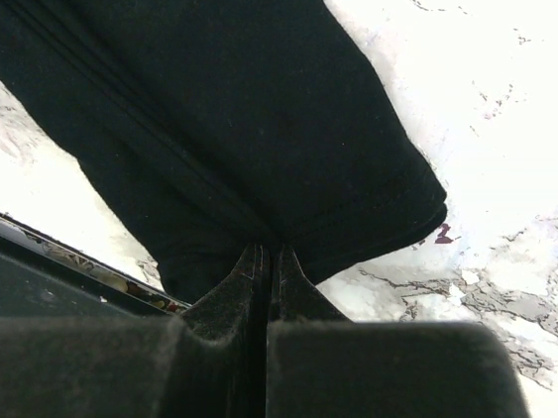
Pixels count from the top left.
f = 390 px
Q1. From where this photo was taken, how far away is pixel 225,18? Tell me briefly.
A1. Around 11.3 cm.

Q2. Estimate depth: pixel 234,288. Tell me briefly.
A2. Maybe 9.7 cm.

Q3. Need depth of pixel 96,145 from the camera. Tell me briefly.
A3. Maybe 13.5 cm.

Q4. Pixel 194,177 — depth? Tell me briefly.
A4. Close to 13.7 cm.

